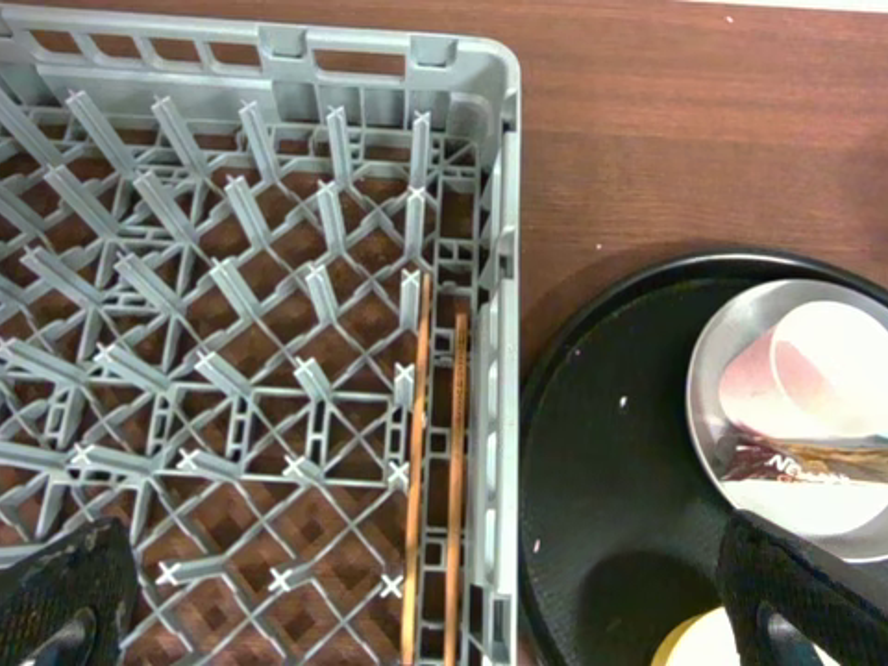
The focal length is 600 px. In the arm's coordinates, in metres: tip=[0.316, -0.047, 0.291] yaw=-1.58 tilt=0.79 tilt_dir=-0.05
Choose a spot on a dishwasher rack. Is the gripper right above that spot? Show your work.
Dishwasher rack: at (505, 278)
Going straight down, the gripper lands at: (407, 545)
Error right in the picture ~ 0.050 m
Error up in the picture ~ 0.137 m
Picture right, in the arm's axes = (cos(yaw), sin(yaw)) = (cos(-1.58), sin(-1.58)) = (-0.009, -1.000)
Picture up, in the arm's axes = (-sin(yaw), cos(yaw)) = (1.000, -0.009)
Move = error right * picture right + error up * picture up = 0.050 * (-0.009, -1.000) + 0.137 * (1.000, -0.009) = (0.137, -0.051) m
New position = tip + move = (0.316, -0.047) + (0.137, -0.051) = (0.453, -0.098) m
Distance to move = sqrt(0.137**2 + (-0.051)**2) = 0.146 m
Lined up (within 0.02 m)? 0.146 >= 0.02, so no
